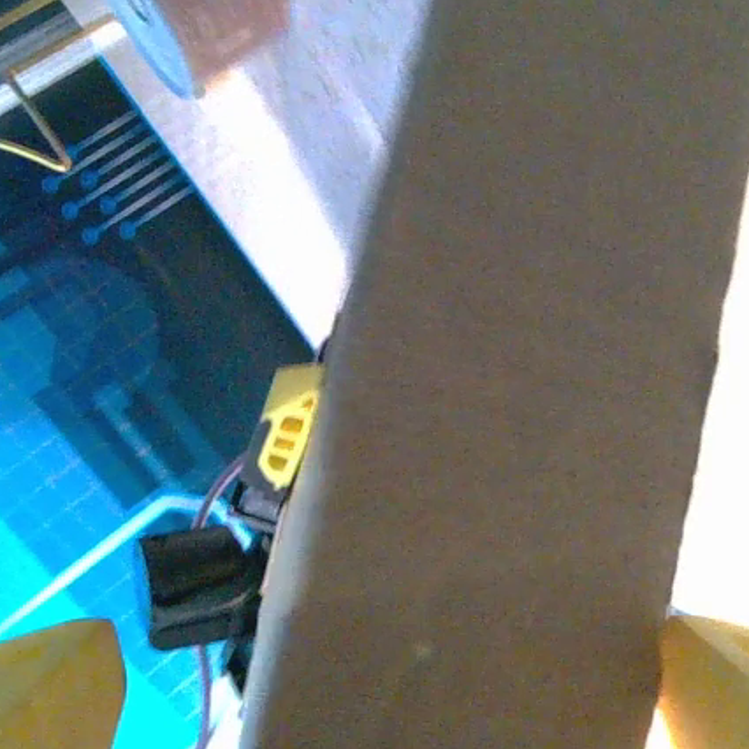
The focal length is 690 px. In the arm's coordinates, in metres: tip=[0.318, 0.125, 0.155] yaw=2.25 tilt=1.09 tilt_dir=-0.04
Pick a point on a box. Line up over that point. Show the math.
Box: at (516, 408)
Where the gripper would land: right of the picture
Gap right in the picture ≈ -0.013 m
Gap up in the picture ≈ 0.011 m
Picture right, in the arm's axes = (cos(yaw), sin(yaw)) = (cos(2.25), sin(2.25)) = (-0.628, 0.778)
Picture up, in the arm's axes = (-sin(yaw), cos(yaw)) = (-0.778, -0.628)
Move = gap right × picture right + gap up × picture up = -0.013 × (-0.628, 0.778) + 0.011 × (-0.778, -0.628) = (0.000, -0.017) m
Goal = tip + move = (0.318, 0.125) + (0.000, -0.017) = (0.318, 0.108) m
Length of the move = √(0.000² + (-0.017)²) = 0.017 m
Lined up already (within 0.02 m)? 0.017 < 0.02, so yes
